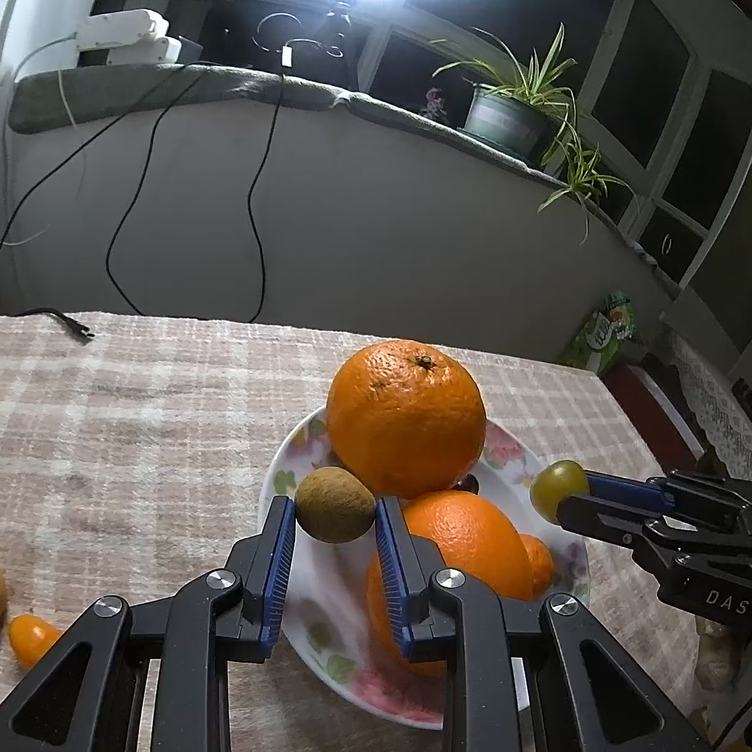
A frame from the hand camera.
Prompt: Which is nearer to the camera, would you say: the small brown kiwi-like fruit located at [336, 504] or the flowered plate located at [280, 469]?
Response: small brown kiwi-like fruit

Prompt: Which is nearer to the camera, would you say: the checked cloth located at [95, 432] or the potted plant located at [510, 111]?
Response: checked cloth

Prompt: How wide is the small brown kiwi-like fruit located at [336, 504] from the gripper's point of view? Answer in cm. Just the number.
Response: 2.7

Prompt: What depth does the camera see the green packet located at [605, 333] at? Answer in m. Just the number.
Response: 0.714

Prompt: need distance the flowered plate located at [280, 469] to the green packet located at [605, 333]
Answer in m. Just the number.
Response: 0.882

